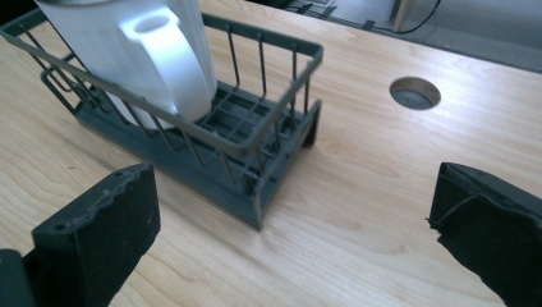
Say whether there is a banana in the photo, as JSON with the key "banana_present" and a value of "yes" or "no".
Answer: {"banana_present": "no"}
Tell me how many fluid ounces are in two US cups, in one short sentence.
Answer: There are 16 US fluid ounces in two US cups.
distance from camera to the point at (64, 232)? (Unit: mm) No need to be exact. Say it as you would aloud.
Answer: Fifty-four millimetres
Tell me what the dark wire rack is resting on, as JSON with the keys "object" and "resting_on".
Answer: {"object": "dark wire rack", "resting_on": "light wooden tabletop"}
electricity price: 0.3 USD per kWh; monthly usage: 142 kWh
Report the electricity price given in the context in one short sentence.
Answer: The electricity price is 0.3 USD per kWh.
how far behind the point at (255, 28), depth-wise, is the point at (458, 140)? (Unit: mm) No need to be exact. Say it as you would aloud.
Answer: Fifty-six millimetres
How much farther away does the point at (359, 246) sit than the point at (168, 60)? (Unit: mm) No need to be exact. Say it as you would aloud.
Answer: Sixty-seven millimetres
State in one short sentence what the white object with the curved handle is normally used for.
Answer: It is normally used for holding drinks.
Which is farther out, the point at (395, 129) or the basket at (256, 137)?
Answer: The point at (395, 129)
